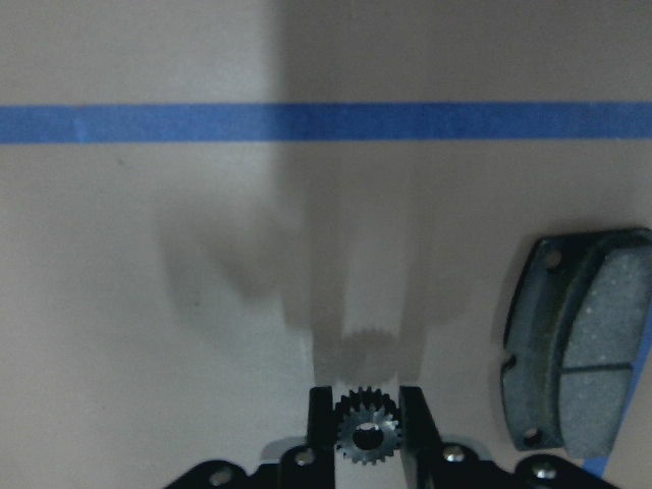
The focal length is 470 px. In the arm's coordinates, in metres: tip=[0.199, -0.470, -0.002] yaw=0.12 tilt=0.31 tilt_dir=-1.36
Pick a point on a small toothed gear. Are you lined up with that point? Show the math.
Small toothed gear: pixel (365, 437)
Where the gripper would land: (365, 415)
Offset right in the image ≈ -0.001 m
Offset up in the image ≈ 0.001 m
Image right, in the arm's axes = (cos(yaw), sin(yaw)) = (cos(0.12), sin(0.12)) = (0.993, 0.120)
Image up, in the arm's axes = (-sin(yaw), cos(yaw)) = (-0.120, 0.993)
Move = offset right × image right + offset up × image up = -0.001 × (0.993, 0.120) + 0.001 × (-0.120, 0.993) = (-0.001, 0.001) m
Target = tip + move = (0.199, -0.470) + (-0.001, 0.001) = (0.198, -0.469) m
Length of the move = √((-0.001)² + 0.001²) = 0.001 m
Lined up (within 0.02 m)? 0.001 < 0.02, so yes
